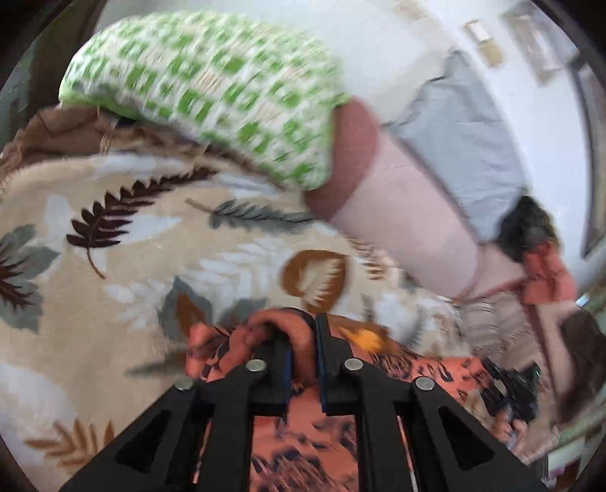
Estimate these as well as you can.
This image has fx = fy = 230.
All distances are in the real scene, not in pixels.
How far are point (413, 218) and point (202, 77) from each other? 19.8 inches
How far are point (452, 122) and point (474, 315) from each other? 26.9 inches
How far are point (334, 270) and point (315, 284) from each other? 2.3 inches
